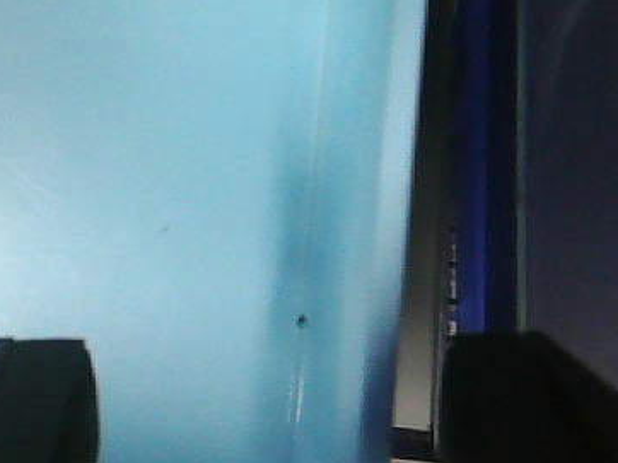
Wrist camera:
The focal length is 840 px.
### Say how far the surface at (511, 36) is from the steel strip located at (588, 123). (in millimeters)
36 millimeters

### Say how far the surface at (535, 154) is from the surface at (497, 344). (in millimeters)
167 millimeters

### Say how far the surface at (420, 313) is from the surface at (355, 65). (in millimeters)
69 millimeters

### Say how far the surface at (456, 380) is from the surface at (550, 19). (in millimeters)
202 millimeters

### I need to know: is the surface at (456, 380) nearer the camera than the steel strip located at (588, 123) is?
yep

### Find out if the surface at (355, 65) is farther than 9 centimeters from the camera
yep

